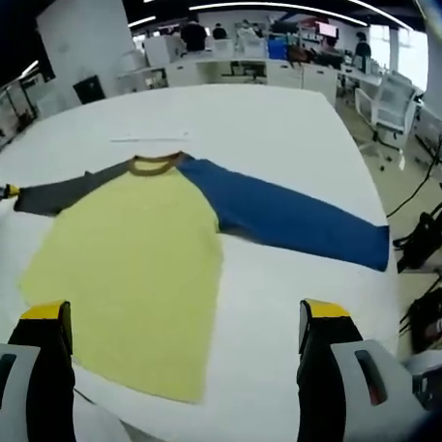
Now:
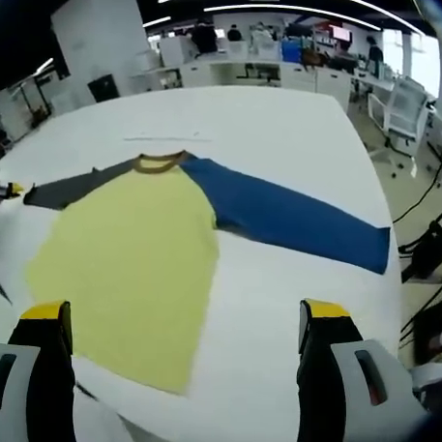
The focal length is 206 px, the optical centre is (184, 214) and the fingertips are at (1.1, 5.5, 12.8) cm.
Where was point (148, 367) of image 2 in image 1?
[156, 375]
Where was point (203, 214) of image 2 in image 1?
[204, 216]
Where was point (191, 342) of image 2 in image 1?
[200, 348]
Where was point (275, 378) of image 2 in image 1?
[277, 381]
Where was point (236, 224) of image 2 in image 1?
[237, 226]
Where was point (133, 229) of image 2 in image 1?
[133, 234]
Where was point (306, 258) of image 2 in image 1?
[307, 259]
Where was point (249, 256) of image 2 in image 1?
[252, 259]
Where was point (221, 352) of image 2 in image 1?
[230, 357]
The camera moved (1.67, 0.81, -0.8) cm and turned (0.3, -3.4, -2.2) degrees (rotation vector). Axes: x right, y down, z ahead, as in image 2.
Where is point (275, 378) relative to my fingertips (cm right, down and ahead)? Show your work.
Match in image 1: (277, 381)
Lens distortion: too large to triangulate
Depth: about 15.2 cm
Right of the camera: about 9.8 cm
Down from the camera: about 17.8 cm
From the fingertips = (right, down, depth) - fingertips = (9.8, 17.8, 15.2) - (1.1, 5.5, 12.8) = (8.7, 12.3, 2.4) cm
Would closing now pinch that exact spot? no
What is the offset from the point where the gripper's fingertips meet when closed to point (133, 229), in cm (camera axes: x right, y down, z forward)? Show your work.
Match in image 1: (133, 234)
Lens distortion: too large to triangulate
Depth: about 34.2 cm
Right of the camera: about -8.7 cm
Down from the camera: about 2.6 cm
From the fingertips = (right, down, depth) - fingertips = (-8.7, 2.6, 34.2) - (1.1, 5.5, 12.8) = (-9.8, -2.9, 21.4) cm
Would closing now pinch that exact spot? no
